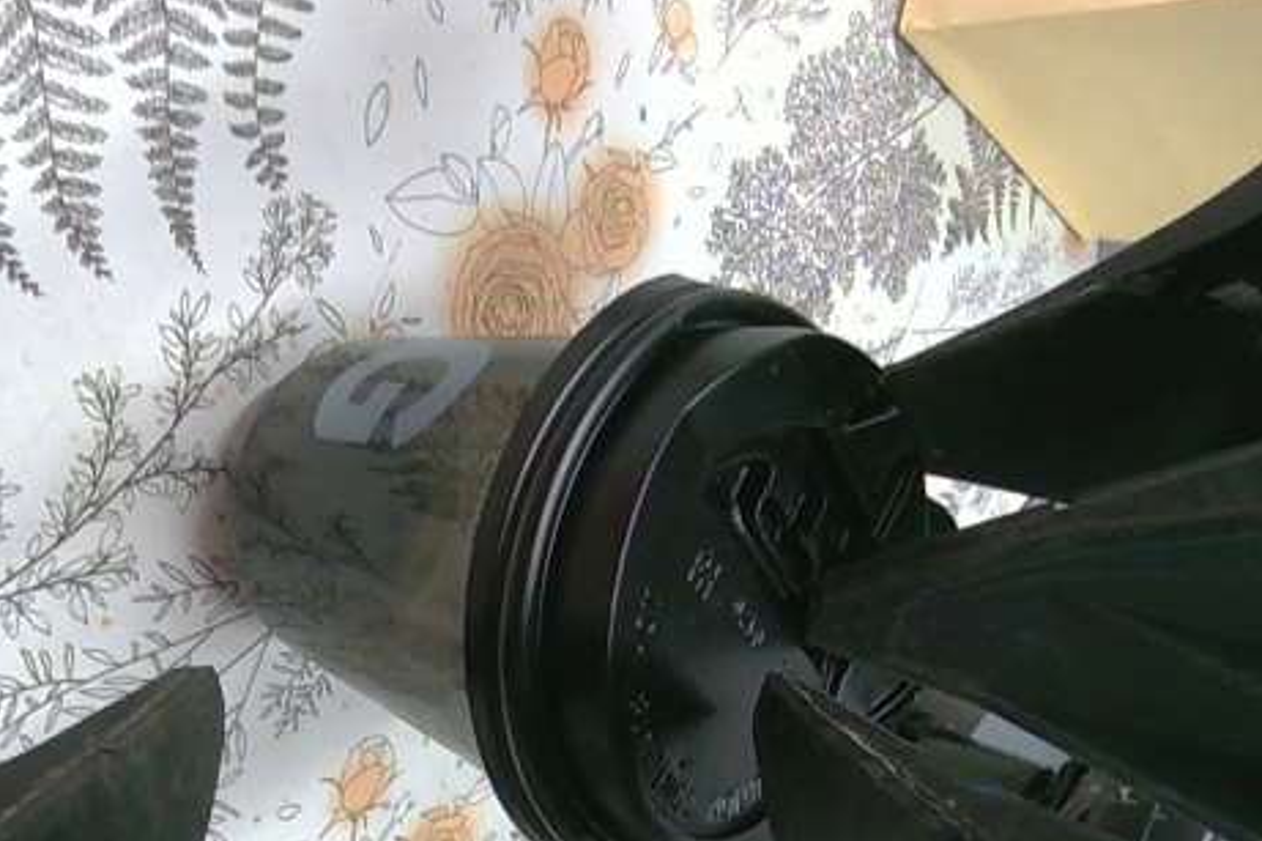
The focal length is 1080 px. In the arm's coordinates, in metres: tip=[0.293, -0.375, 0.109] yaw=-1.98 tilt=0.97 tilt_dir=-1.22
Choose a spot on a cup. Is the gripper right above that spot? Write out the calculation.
Cup: pixel (554, 546)
Spot straight below the gripper: (489, 698)
Gap right in the image ≈ -0.002 m
Gap up in the image ≈ 0.024 m
Image right, in the arm's axes = (cos(yaw), sin(yaw)) = (cos(-1.98), sin(-1.98)) = (-0.398, -0.917)
Image up, in the arm's axes = (-sin(yaw), cos(yaw)) = (0.917, -0.398)
Move = gap right * image right + gap up * image up = -0.002 * (-0.398, -0.917) + 0.024 * (0.917, -0.398) = (0.023, -0.008) m
New position = tip + move = (0.293, -0.375) + (0.023, -0.008) = (0.316, -0.383) m
Distance to move = sqrt(0.023^2 + (-0.008)^2) = 0.024 m
Lined up (within 0.02 m)? 0.024 >= 0.02, so no
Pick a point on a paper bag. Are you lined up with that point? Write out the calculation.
Paper bag: pixel (1137, 45)
Spot straight below the gripper: (489, 698)
Gap right in the image ≈ 0.283 m
Gap up in the image ≈ 0.122 m
Image right, in the arm's axes = (cos(yaw), sin(yaw)) = (cos(-1.98), sin(-1.98)) = (-0.398, -0.917)
Image up, in the arm's axes = (-sin(yaw), cos(yaw)) = (0.917, -0.398)
Move = gap right * image right + gap up * image up = 0.283 * (-0.398, -0.917) + 0.122 * (0.917, -0.398) = (-0.001, -0.308) m
New position = tip + move = (0.293, -0.375) + (-0.001, -0.308) = (0.292, -0.683) m
Distance to move = sqrt((-0.001)^2 + (-0.308)^2) = 0.308 m
Lined up (within 0.02 m)? 0.308 >= 0.02, so no
